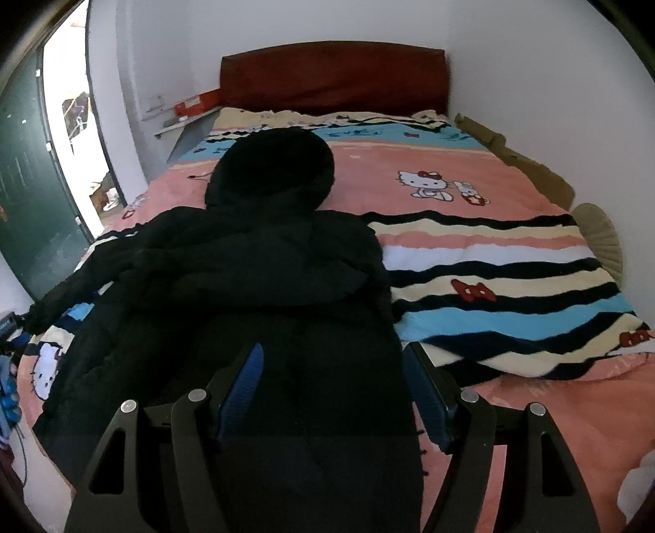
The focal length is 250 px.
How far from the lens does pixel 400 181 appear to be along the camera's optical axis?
2.208 ft

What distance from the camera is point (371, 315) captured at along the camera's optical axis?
29.5cm

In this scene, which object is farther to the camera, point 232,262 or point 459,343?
point 232,262

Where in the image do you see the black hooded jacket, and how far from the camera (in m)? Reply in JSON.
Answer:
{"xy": [262, 279], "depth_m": 0.314}

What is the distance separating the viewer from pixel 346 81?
46.98 inches

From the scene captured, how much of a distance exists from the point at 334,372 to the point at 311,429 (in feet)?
0.22

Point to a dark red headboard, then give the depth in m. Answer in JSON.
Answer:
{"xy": [334, 74], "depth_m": 1.162}

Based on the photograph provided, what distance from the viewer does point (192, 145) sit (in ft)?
4.25

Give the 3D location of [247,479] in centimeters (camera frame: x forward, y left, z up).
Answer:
(13.2, 6.2, -14.5)

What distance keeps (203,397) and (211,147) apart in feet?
4.48

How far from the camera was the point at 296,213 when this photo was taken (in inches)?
18.77

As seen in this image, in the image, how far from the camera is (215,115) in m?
1.30

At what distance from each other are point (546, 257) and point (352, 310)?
445mm

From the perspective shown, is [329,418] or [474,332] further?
[474,332]

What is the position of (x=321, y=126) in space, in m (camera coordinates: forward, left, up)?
(1.133, 0.061, 0.782)

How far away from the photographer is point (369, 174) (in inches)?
27.79

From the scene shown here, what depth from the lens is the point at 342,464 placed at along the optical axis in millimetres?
155

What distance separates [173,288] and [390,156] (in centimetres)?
81.5
